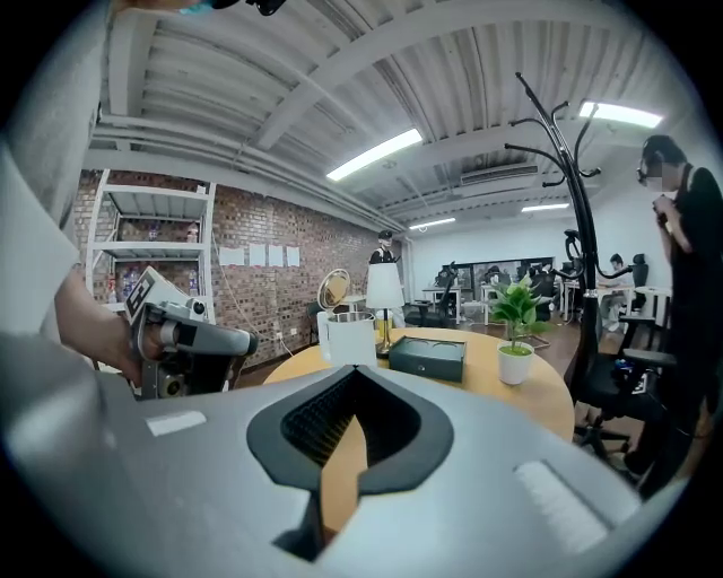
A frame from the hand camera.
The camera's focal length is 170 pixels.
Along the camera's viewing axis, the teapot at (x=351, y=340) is 43 cm out.
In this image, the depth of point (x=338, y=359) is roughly 44 cm.
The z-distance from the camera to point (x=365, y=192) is 332 cm.
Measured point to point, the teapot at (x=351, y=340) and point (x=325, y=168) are 293 cm apart.
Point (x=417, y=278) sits 523 cm from the camera.
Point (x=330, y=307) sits 52 cm from the camera.
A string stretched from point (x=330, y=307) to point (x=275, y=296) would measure 200 cm.
